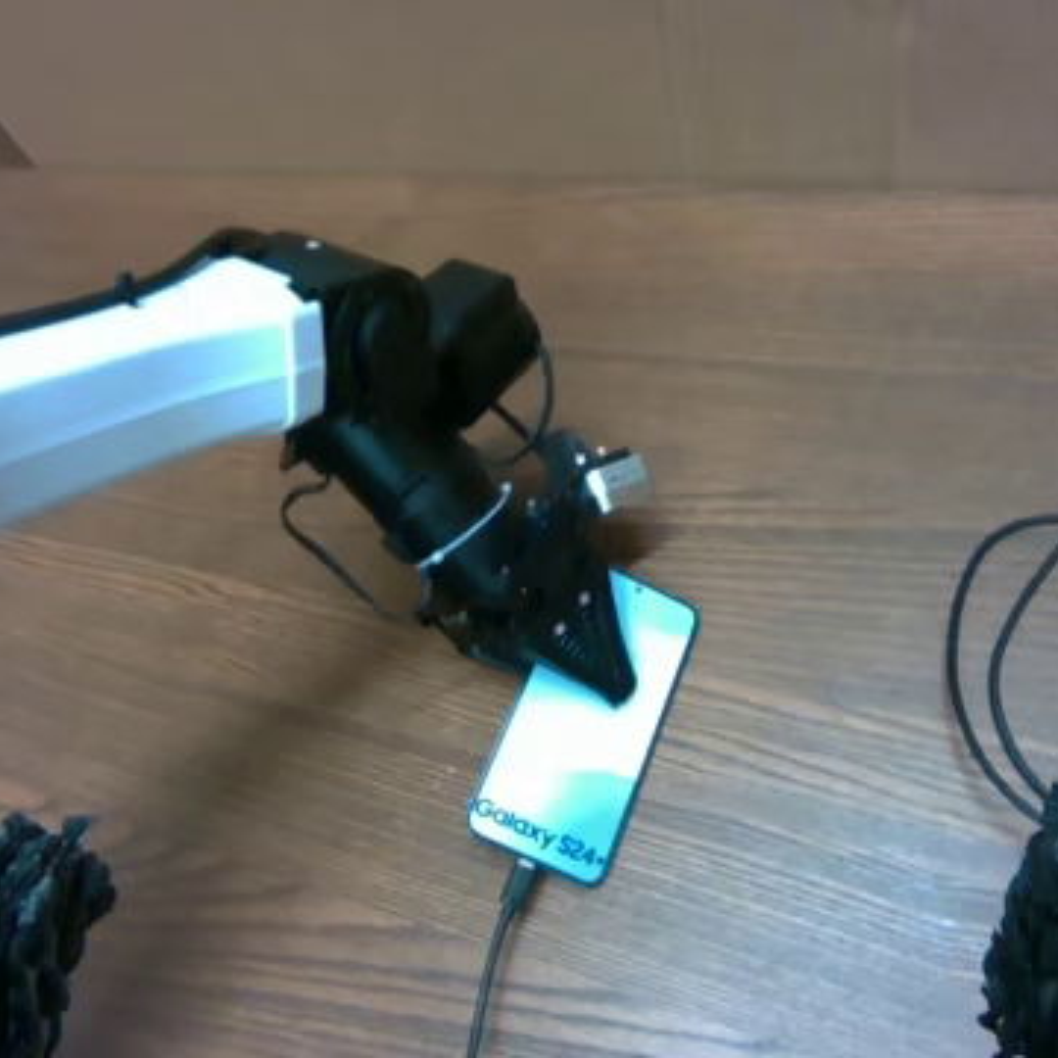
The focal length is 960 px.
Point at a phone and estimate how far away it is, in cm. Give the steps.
Pixel: (551, 806)
Opposite edges: (520, 694), (650, 749)
Size in the image = √((650 - 520)² + (749 - 694)²) = 141 px
True size ≈ 7.6 cm
Distance from the camera = focal length × true size / size in the image = 960 × 7.6 / 141 = 51.7 cm
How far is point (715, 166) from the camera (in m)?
0.693
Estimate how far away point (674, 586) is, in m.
0.546
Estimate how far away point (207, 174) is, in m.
0.870
